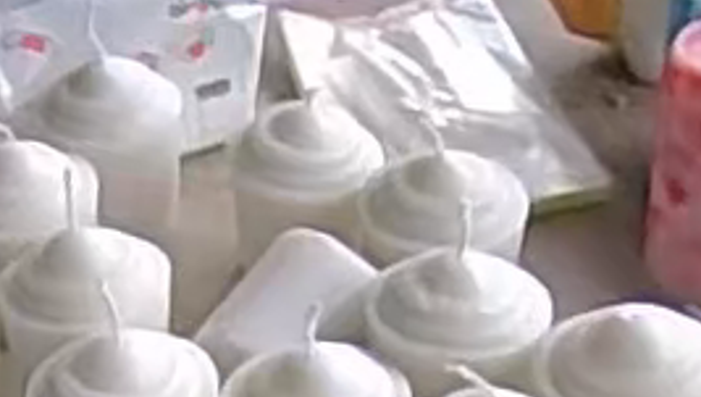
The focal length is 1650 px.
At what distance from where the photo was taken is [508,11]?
0.77m

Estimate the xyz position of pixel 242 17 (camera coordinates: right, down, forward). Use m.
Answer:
(-0.045, -0.076, 0.699)

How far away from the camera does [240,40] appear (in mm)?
700

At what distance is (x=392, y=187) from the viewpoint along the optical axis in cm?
57.6

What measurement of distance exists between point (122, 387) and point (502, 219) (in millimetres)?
157

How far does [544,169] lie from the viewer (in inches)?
26.57

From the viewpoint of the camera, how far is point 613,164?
699 mm

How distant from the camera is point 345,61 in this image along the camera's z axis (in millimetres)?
732

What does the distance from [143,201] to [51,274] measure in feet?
0.33

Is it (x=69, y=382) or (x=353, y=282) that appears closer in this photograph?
(x=69, y=382)

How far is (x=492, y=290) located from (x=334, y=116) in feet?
0.38

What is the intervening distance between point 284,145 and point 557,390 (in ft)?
0.52

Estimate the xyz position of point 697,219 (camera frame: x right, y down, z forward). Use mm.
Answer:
(124, 8, 604)

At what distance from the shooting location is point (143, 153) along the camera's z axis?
62.4cm

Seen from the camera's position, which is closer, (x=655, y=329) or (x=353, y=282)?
(x=655, y=329)

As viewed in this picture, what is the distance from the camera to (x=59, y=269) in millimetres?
532

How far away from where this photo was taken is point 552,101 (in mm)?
735

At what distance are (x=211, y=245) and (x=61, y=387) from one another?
0.563ft

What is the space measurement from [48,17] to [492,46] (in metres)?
0.20

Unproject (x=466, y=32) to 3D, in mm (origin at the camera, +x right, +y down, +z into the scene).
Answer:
(52, -75, 760)
